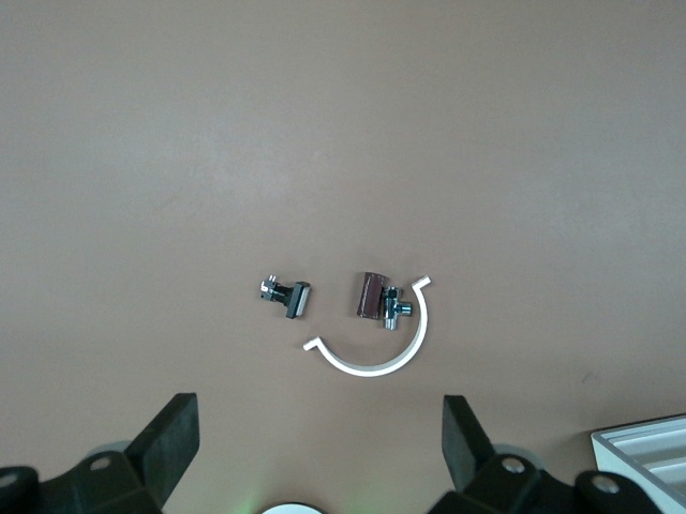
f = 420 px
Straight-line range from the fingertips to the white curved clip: 17 inches.
